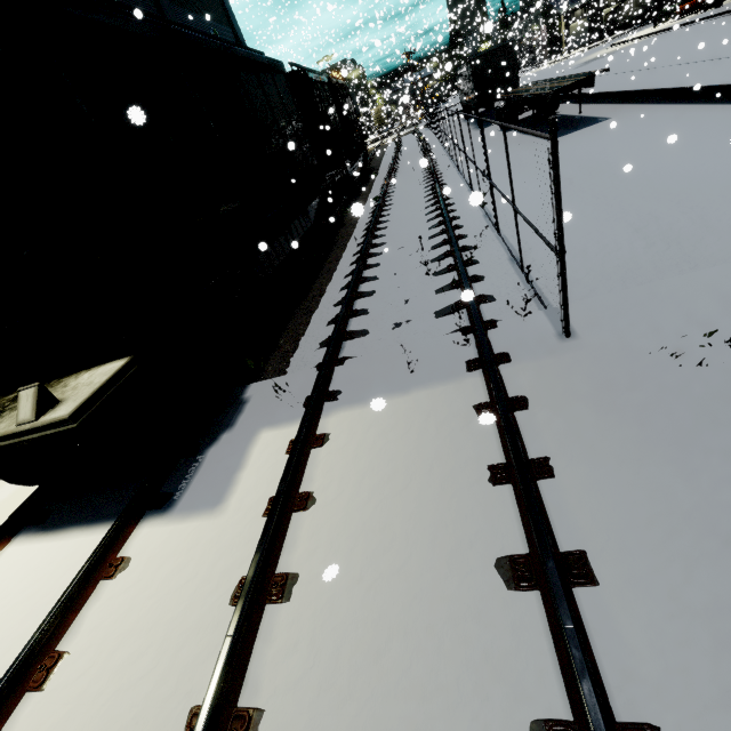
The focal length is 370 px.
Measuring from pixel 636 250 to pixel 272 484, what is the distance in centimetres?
599

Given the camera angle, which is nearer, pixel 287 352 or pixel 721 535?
pixel 721 535

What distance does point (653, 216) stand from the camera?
6.04 meters

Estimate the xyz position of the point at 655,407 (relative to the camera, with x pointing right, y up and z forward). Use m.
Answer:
(2.30, -0.33, 2.90)

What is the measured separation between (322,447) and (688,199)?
773cm

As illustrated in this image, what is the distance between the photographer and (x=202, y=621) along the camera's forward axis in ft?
9.18

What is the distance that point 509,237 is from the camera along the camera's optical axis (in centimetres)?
703

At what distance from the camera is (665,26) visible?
3366cm

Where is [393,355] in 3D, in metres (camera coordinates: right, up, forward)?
(0.37, 0.13, 4.88)

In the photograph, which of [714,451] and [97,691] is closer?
[714,451]

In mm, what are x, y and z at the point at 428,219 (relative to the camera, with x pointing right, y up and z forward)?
(1696, 3897, 9781)

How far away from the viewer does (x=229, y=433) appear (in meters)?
4.78

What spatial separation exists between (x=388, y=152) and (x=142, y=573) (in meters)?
34.3

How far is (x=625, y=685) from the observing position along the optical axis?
5.78 feet

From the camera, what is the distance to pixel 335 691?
2154 mm

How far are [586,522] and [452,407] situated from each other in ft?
5.07

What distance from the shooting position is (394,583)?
99.2 inches

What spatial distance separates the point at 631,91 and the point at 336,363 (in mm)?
17876

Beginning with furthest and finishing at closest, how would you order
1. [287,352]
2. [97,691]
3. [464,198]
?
[464,198]
[287,352]
[97,691]

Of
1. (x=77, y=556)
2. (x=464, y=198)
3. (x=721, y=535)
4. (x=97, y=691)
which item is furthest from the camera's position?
(x=464, y=198)

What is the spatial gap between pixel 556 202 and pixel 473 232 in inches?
190

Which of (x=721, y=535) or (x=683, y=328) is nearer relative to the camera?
(x=721, y=535)

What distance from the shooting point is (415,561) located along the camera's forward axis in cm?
259
